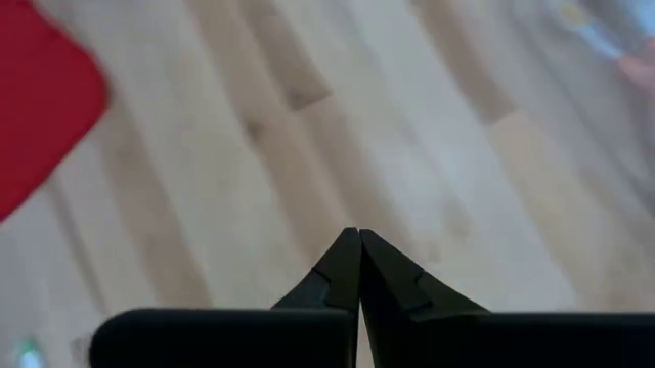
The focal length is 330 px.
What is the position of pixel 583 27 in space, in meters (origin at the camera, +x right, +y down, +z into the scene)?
(0.204, -0.126, 0.262)

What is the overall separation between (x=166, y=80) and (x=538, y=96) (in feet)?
1.05

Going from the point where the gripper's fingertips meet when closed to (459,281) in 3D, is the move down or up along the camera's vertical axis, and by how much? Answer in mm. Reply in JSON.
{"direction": "down", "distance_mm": 57}

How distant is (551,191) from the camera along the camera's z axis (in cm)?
25.7

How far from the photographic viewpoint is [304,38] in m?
0.29

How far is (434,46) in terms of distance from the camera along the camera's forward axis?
278mm

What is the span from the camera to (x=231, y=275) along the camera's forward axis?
0.919ft

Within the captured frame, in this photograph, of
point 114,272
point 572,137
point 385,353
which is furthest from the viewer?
point 114,272

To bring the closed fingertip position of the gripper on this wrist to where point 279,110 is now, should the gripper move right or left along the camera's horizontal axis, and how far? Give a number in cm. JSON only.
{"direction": "left", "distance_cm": 5.2}

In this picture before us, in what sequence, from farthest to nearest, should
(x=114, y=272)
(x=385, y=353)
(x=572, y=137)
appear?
(x=114, y=272) → (x=572, y=137) → (x=385, y=353)

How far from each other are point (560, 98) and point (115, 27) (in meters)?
0.40

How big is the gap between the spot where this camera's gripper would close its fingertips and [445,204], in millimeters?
177

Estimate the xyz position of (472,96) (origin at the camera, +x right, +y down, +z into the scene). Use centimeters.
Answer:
(11.9, -7.3, 27.0)

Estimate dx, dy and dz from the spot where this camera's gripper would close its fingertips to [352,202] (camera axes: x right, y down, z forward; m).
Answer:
(0.010, -0.004, 0.165)

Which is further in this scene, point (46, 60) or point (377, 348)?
point (46, 60)

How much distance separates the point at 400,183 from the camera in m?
0.27

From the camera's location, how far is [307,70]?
0.950 feet

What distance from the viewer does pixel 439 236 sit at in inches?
10.38

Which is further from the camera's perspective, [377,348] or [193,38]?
[193,38]

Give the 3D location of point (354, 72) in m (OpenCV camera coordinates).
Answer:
(0.023, -0.097, 0.284)

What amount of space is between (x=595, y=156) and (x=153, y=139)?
36.9cm

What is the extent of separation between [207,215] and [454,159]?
0.21 metres

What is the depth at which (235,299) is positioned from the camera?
0.28m

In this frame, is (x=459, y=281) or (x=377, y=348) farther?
(x=459, y=281)

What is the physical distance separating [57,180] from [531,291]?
42.1cm

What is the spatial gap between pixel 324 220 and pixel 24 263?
0.28 meters

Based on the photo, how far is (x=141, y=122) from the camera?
0.30 meters
